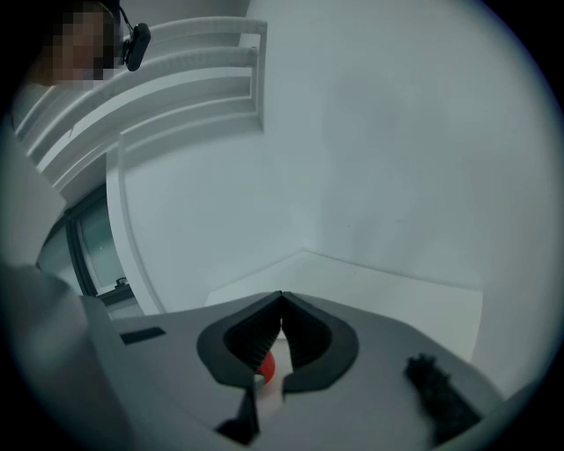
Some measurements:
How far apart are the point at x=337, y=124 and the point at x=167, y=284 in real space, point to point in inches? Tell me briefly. Estimated: 40.3 inches.
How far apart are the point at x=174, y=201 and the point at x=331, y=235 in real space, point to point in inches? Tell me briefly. Estimated: 31.6 inches.
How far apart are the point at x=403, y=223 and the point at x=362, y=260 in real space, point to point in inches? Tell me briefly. Estimated: 8.3 inches.
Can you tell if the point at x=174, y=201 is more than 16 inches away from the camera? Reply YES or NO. YES
